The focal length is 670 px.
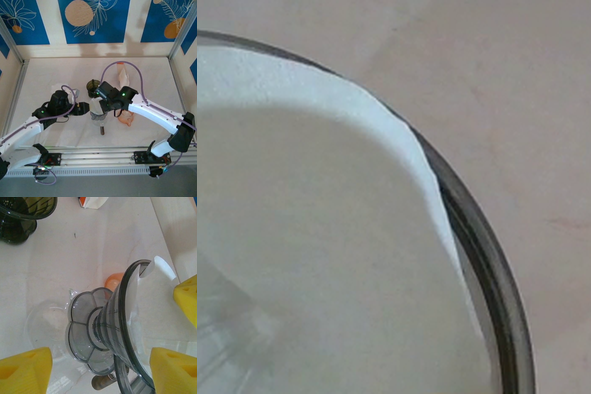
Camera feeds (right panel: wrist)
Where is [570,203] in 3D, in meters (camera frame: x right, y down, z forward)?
(0.074, 0.003, 0.273)

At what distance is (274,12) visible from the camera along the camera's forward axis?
28.4cm

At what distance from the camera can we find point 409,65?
27.9 cm

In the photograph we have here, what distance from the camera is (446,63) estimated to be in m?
0.278

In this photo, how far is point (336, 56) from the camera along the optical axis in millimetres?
282

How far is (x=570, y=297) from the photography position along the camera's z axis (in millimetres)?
273

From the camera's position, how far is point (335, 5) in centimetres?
28.2

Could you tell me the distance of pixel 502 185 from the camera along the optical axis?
0.904 ft

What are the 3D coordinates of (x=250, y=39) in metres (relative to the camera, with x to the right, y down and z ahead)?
(-0.060, -0.066, 0.284)

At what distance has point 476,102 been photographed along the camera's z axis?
10.90 inches

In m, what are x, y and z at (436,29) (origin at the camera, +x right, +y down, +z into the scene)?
(0.018, -0.070, 0.279)

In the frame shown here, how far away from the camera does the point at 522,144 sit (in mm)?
275
